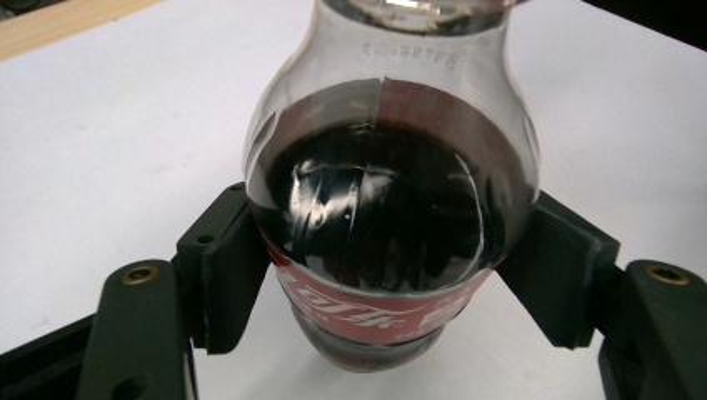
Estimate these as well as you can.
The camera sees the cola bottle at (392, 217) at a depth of 0.069 m.
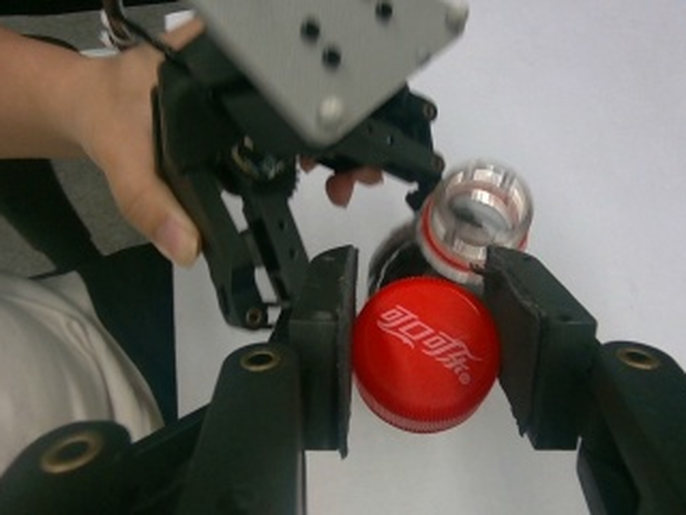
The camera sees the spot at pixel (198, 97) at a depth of 0.140 m.
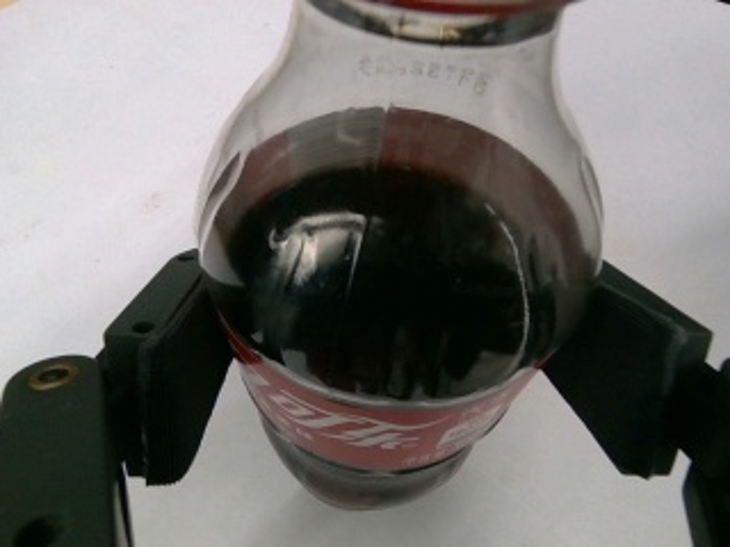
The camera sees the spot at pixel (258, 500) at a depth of 0.179 m.
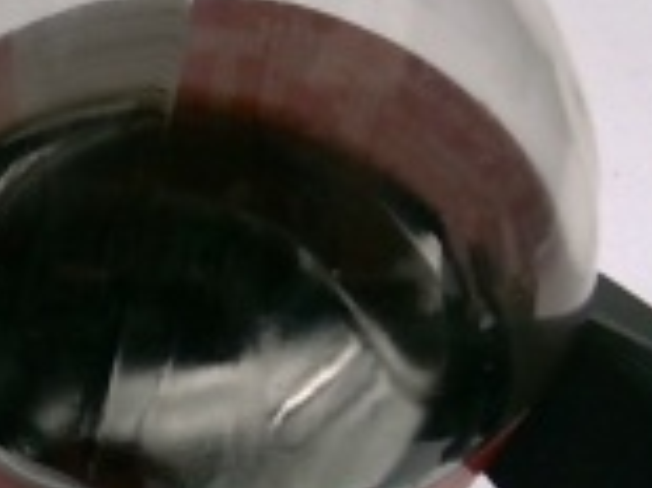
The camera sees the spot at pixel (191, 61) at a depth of 0.073 m.
